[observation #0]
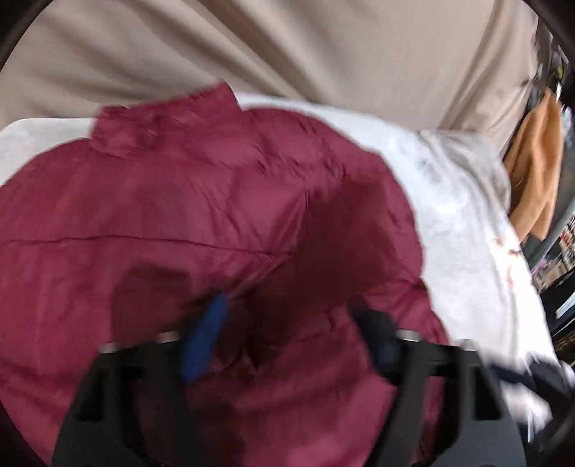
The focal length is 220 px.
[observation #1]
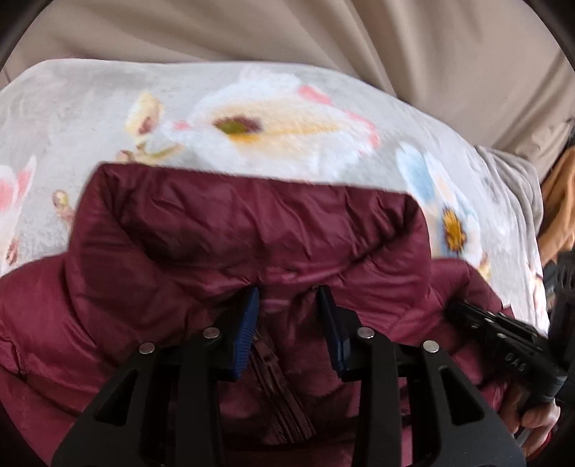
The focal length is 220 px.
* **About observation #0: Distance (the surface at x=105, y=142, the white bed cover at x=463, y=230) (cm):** 38.8
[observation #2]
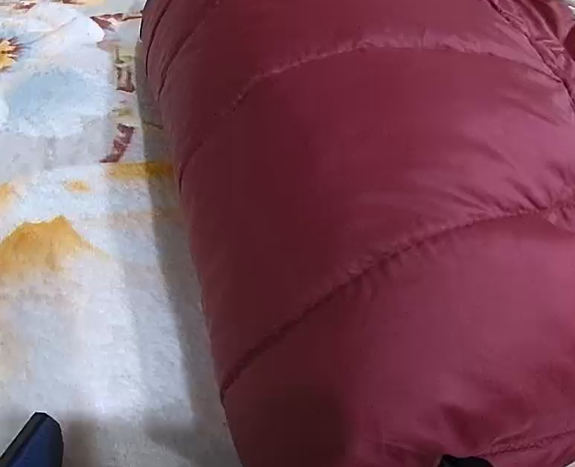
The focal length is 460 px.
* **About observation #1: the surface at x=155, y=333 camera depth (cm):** 7.4
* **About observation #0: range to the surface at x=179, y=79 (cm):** 21.3
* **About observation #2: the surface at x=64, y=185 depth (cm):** 17.0
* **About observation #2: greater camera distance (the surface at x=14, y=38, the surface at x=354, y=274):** surface at x=14, y=38
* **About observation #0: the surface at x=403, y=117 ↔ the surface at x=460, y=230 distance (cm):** 30.2
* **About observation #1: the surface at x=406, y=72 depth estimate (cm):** 20.2
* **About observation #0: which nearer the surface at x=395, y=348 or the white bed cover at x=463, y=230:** surface at x=395, y=348
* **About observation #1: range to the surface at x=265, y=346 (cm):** 8.8
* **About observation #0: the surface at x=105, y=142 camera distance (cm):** 14.5
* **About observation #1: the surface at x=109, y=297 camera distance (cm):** 7.0
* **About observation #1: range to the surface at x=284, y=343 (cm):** 9.0
